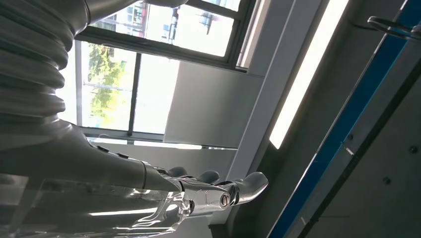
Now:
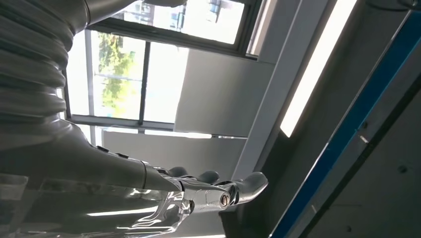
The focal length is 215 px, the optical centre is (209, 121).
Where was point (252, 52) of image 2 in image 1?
[242, 65]
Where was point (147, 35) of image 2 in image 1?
[138, 47]
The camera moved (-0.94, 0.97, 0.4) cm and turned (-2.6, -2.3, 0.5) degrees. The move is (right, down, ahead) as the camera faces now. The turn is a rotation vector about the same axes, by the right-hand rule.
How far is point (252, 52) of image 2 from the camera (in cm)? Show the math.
In image 1: (242, 65)
Lens distortion: small
Without the rotation = (242, 65) rotated by (2.6, 2.3, -0.5) degrees = (251, 54)
Parallax in y = 54 - 52 = 2 px, too small to triangulate
Estimated depth ≈ 172.3 cm
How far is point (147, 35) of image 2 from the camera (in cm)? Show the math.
In image 1: (138, 47)
Lens distortion: small
Without the rotation = (138, 47) rotated by (2.6, 2.3, -0.5) degrees = (146, 38)
Parallax in y = 38 - 35 = 3 px, too small to triangulate
Estimated depth ≈ 147.3 cm
